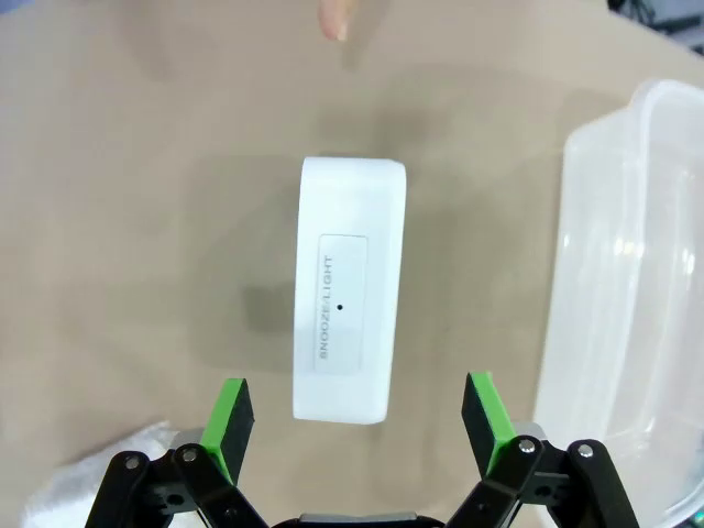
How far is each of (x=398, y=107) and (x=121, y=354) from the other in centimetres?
25.2

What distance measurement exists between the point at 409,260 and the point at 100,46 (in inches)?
10.29

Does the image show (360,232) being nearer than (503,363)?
Yes

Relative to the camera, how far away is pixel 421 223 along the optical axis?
0.822 feet

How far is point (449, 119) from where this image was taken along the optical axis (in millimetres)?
239

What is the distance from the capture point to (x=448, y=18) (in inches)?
8.89

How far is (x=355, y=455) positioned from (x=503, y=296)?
0.519 feet

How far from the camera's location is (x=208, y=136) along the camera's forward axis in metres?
0.228

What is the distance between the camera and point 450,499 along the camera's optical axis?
296 mm

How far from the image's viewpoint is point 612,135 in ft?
0.580

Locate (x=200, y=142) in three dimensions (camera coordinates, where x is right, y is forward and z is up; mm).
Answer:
(-94, 228, 81)

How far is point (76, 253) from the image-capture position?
0.762 ft

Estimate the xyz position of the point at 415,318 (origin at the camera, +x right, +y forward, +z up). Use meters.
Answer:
(0.041, 0.262, -0.030)

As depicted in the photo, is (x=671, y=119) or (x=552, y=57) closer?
(x=671, y=119)

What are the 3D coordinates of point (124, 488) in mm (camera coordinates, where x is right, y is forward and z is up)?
(-57, 78, -54)

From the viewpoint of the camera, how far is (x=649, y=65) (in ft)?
0.793

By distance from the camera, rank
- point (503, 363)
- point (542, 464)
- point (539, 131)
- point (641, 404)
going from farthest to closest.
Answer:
point (641, 404), point (503, 363), point (539, 131), point (542, 464)

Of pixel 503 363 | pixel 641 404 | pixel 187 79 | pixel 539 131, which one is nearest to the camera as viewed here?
pixel 187 79

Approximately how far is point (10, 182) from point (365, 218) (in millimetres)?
269

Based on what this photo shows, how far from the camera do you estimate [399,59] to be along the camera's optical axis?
230 mm

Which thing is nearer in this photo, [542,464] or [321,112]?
[542,464]

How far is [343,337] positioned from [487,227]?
132mm

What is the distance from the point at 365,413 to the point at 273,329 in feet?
0.298
